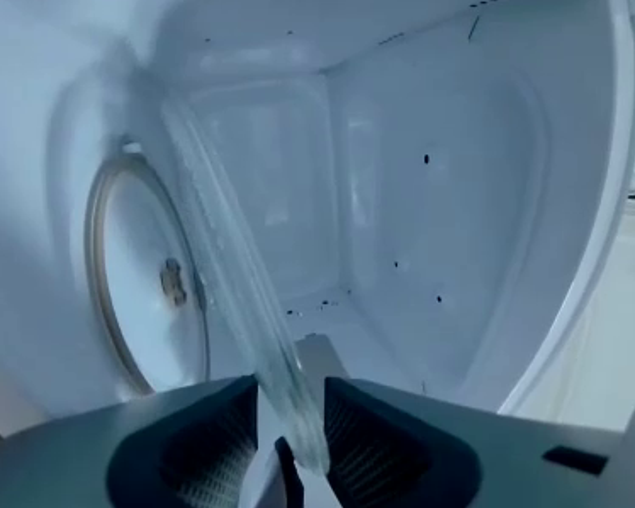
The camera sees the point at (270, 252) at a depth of 318 millimetres.
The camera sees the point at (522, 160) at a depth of 96 millimetres.
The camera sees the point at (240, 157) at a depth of 265 millimetres.
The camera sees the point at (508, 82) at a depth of 88 millimetres.
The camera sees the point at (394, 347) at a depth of 253 millimetres.
